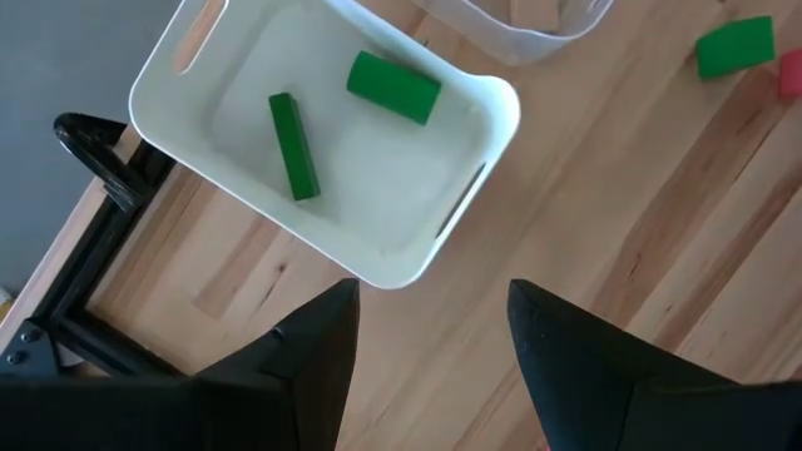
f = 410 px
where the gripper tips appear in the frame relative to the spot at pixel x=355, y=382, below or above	Above.
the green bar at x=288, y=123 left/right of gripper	Left.
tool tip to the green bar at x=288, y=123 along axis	19 centimeters.
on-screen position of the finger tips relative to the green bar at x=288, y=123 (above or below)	Below.
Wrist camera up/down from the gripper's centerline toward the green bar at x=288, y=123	Up.
